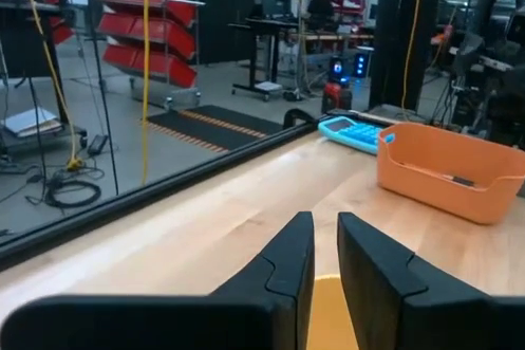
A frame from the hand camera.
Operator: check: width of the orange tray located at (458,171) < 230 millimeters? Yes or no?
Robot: yes
